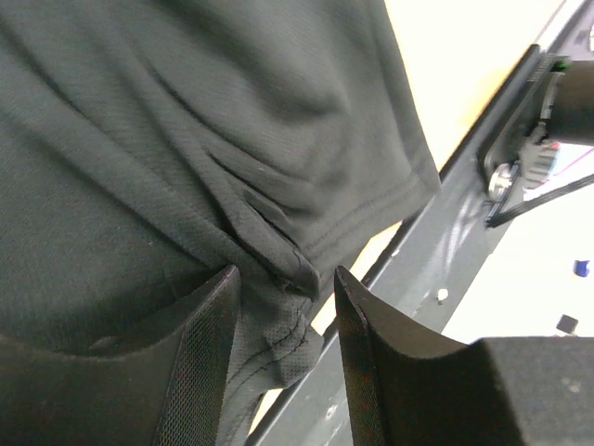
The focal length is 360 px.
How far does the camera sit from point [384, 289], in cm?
23.4 cm

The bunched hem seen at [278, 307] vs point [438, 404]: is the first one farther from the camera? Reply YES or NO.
YES

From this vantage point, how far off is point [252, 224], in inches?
5.7 in

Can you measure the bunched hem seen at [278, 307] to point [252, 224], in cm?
3.9 cm

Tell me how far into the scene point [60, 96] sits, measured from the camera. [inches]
4.1 in

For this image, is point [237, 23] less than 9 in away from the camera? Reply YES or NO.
YES

